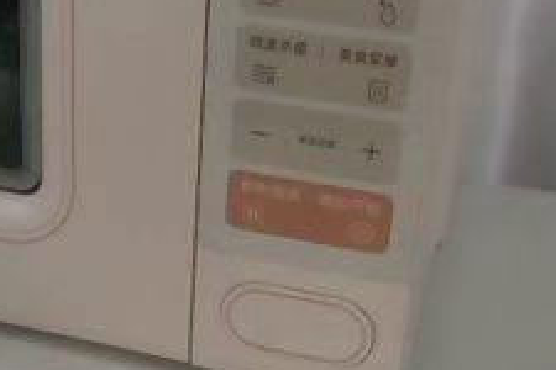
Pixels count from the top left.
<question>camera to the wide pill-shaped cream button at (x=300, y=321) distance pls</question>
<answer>About 357 mm</answer>
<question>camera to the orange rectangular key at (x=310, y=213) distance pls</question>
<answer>About 340 mm</answer>
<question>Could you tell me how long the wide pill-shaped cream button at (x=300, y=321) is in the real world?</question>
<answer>About 57 mm</answer>
